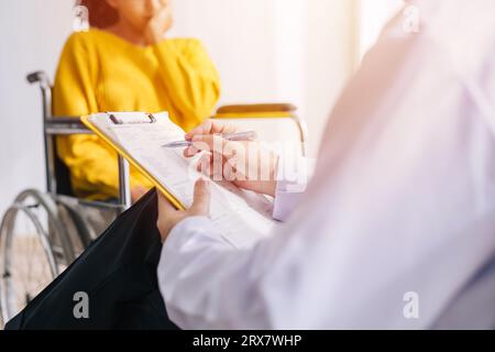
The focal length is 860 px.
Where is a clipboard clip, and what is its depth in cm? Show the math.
Pixel: (132, 119)
Opposite edges: (110, 119), (155, 119)
Apparent span = 155 - 110 = 45 px
True span ≈ 6.3 cm
Depth = focal length * true span / apparent span = 860 * 6.3 / 45 = 120.4 cm
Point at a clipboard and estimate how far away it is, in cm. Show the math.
Pixel: (177, 176)
Opposite edges: (94, 114), (265, 235)
Apparent span = sqrt((265 - 94)^2 + (235 - 114)^2) = 209 px
True span ≈ 27.4 cm
Depth = focal length * true span / apparent span = 860 * 27.4 / 209 = 112.7 cm
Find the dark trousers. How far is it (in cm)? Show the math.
Pixel: (108, 282)
Opposite edges: (7, 328), (158, 240)
Apparent span = sqrt((158 - 7)^2 + (328 - 240)^2) = 175 px
True span ≈ 23.3 cm
Depth = focal length * true span / apparent span = 860 * 23.3 / 175 = 114.5 cm
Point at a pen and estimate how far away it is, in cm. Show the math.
Pixel: (223, 135)
Opposite edges: (162, 145), (256, 134)
Apparent span = sqrt((256 - 162)^2 + (145 - 134)^2) = 95 px
True span ≈ 14.6 cm
Depth = focal length * true span / apparent span = 860 * 14.6 / 95 = 132.2 cm
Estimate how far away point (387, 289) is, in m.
0.836
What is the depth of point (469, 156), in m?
0.806
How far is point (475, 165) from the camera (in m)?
0.806
